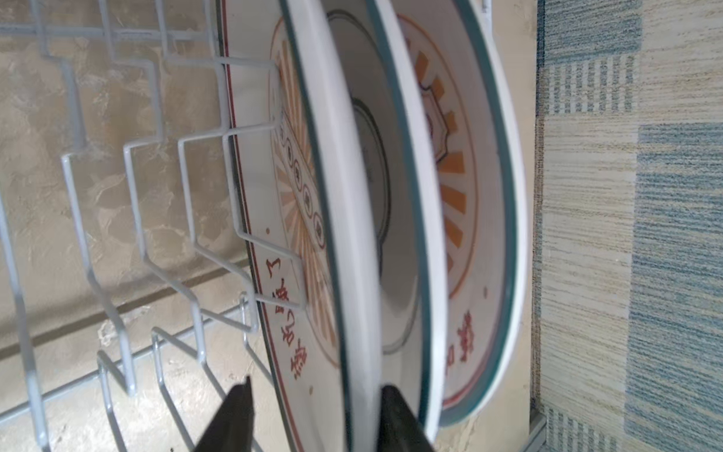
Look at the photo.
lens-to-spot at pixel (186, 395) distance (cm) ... 24
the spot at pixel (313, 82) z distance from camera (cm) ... 7
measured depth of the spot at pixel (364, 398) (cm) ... 8
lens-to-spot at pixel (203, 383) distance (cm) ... 24
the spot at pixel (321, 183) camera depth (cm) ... 7
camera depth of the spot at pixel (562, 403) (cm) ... 68
